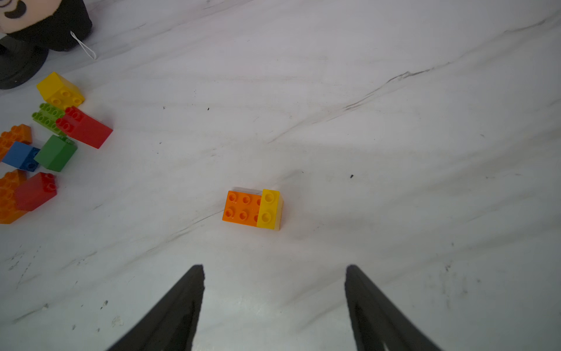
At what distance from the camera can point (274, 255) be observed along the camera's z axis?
8.15 inches

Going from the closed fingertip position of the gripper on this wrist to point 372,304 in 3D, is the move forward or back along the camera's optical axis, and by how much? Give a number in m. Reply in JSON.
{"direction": "back", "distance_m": 0.023}

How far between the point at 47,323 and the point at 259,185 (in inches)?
10.57

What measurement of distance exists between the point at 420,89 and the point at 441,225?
15.2 cm

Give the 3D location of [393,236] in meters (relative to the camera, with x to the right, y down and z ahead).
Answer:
(0.121, 0.065, 0.199)

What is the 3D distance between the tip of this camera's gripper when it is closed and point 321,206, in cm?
13.2

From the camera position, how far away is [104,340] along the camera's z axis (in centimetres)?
20.2

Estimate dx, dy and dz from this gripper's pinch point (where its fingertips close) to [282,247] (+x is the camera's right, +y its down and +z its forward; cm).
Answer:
(0.8, 2.8, 11.3)

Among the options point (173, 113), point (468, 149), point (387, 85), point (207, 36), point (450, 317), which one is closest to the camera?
point (450, 317)

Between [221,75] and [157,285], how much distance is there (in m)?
0.261

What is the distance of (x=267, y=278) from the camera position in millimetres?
201

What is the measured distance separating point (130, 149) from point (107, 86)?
0.123 metres

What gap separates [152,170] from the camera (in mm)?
255

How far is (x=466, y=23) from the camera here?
265 mm

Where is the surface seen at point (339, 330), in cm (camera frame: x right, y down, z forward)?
(6.1, 14.0, 18.1)

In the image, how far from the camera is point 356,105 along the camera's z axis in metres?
0.248

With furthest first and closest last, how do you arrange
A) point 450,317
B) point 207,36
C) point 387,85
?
point 207,36
point 387,85
point 450,317

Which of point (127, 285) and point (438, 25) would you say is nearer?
point (127, 285)

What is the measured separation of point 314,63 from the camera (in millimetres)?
276

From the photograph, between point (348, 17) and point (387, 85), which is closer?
point (387, 85)

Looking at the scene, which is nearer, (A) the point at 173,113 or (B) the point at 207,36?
(A) the point at 173,113

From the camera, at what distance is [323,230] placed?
20.9 centimetres

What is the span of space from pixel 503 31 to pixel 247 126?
35.3 cm

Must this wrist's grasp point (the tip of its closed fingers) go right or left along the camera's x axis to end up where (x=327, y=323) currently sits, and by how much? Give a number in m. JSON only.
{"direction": "right", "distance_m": 0.050}

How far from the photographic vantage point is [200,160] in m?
0.251

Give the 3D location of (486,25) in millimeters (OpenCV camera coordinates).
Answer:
(283, -176, 260)

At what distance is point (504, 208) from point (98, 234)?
0.447 m
